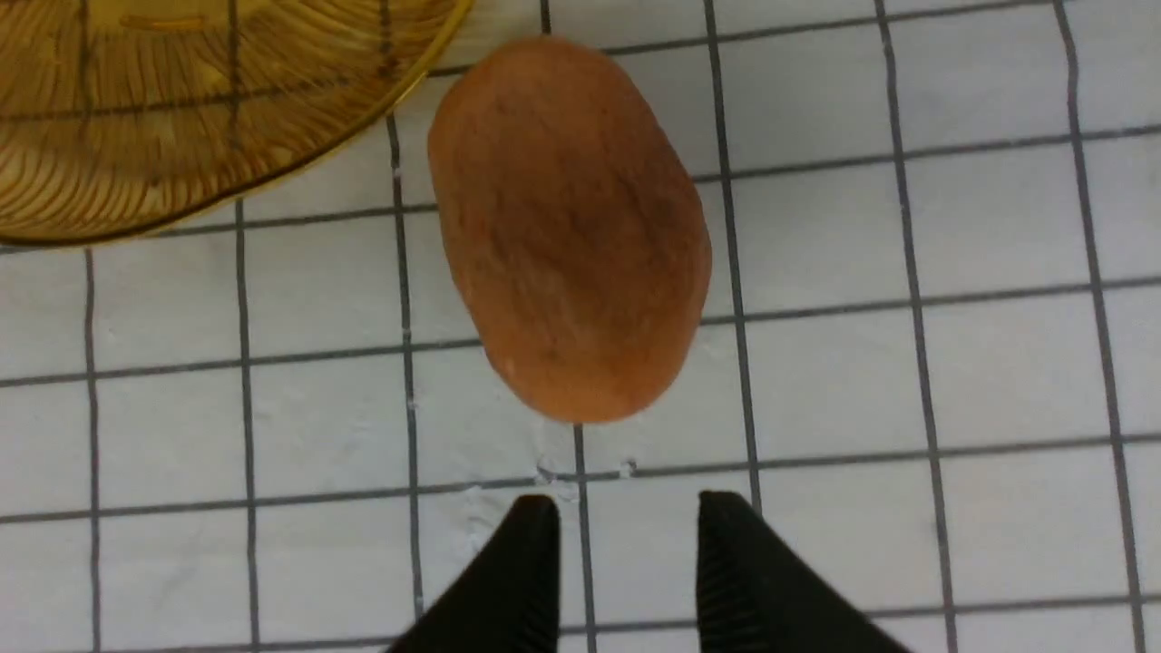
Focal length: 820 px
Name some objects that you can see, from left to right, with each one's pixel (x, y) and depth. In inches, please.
- yellow glass bowl: [119, 119], 9.9 in
- orange-brown potato: [576, 238], 6.9 in

